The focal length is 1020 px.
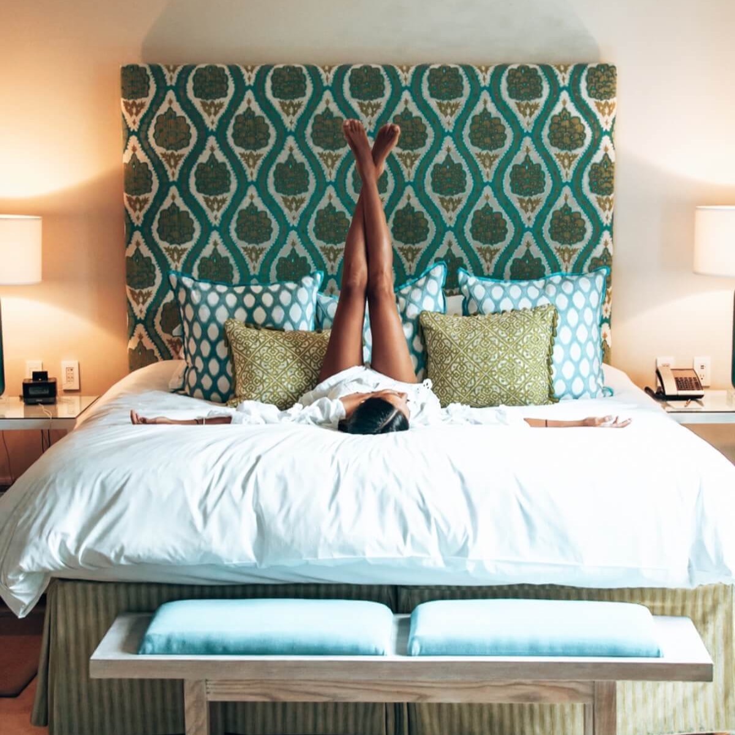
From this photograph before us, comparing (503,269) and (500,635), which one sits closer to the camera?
(500,635)

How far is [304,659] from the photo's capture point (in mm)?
2199

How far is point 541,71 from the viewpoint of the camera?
13.5 ft

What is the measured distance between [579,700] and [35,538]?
4.35 ft

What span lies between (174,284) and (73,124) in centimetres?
93

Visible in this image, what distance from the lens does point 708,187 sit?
423 cm

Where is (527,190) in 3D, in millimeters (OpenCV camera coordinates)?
(660, -733, 4199)

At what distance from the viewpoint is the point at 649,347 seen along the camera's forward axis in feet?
14.2

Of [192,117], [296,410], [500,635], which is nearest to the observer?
[500,635]

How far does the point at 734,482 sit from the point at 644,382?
1804 millimetres

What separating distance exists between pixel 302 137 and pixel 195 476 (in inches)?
81.2

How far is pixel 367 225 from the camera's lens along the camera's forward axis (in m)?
3.80

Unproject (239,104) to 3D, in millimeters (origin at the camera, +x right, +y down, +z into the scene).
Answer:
(-525, -1077, 4156)

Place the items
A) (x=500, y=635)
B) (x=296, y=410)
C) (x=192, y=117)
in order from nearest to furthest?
(x=500, y=635), (x=296, y=410), (x=192, y=117)

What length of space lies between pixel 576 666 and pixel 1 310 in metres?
2.96

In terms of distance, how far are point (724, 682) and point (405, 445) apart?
994 mm

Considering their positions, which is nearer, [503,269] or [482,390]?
[482,390]

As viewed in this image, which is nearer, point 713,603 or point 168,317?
point 713,603

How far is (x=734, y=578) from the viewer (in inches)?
95.9

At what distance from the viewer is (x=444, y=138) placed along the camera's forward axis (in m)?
4.18

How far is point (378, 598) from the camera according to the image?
255 cm

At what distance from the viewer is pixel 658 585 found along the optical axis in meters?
2.46

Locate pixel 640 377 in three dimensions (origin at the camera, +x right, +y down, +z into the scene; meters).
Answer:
(1.17, 0.04, 4.35)
